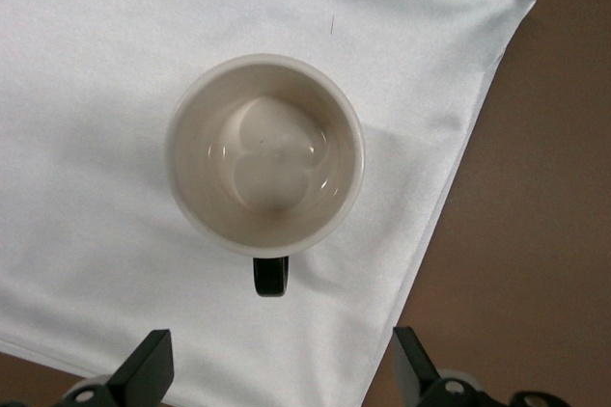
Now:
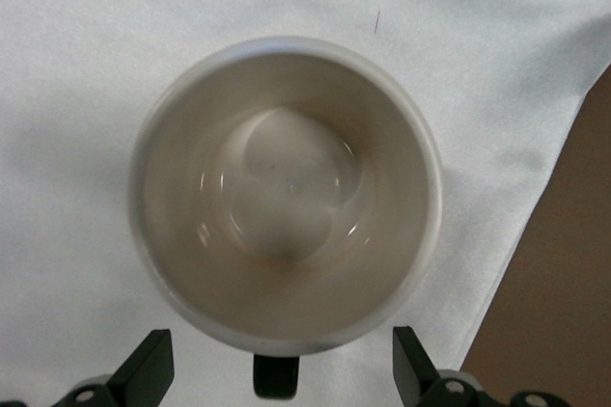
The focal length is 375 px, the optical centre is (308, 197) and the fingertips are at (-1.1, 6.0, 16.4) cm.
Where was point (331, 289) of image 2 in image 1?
[307, 225]
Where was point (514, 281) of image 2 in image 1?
[451, 215]
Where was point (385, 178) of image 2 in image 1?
[344, 144]
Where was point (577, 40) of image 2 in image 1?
[481, 30]
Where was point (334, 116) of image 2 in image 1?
[303, 101]
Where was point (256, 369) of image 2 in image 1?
[255, 271]
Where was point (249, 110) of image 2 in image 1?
[240, 100]
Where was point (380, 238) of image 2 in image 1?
[342, 187]
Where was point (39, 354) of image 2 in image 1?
[100, 292]
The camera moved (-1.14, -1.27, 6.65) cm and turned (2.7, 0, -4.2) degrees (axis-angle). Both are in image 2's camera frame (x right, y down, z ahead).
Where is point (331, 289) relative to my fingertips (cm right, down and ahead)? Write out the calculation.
Same point in image 1: (307, 225)
Lens distortion: small
Without the rotation = (307, 225) rotated by (-2.7, 0, 4.2) degrees = (304, 243)
Shift in y = 243 - 289 = -46 px
Pixels from centre = 243 - 197 = 46 px
Depth = (focal length * move down - pixels from centre * move ahead) / shift = (375 * (-1.27) - 46 * 6.65) / (-46) = (-476.25 - 305.9) / (-46) = -782.15 / (-46) = 17.0 cm
Right of the camera = (x - centre x) * depth / focal length = (331 - 308) * 17.0 / 375 = 1.0 cm
Down from the camera = (y - centre y) * depth / focal length = (289 - 197) * 17.0 / 375 = 4.2 cm
Offset = (right, down, depth) - fingertips = (1.0, 4.2, 17.0) - (-1.1, 6.0, 16.4) = (2.1, -1.8, 0.6) cm
Would the fingertips close on that exact spot? maybe
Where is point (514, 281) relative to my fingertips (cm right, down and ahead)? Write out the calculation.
Same point in image 1: (451, 215)
Lens distortion: small
Without the rotation = (451, 215) rotated by (-2.7, 0, 4.2) degrees = (449, 243)
Shift in x = 449 - 514 = -65 px
Pixels from centre = 449 - 308 = 141 px
Depth = (focal length * move right - pixels from centre * move ahead) / shift = (375 * (-1.14) - 141 * 6.65) / (-65) = (-427.5 - 937.65) / (-65) = -1365.15 / (-65) = 21.0 cm
Right of the camera: about 11.8 cm
Down from the camera: about 4.7 cm
Offset = (right, down, depth) - fingertips = (11.8, 4.7, 21.0) - (-1.1, 6.0, 16.4) = (12.9, -1.3, 4.6) cm
Would the fingertips close on that exact spot? no
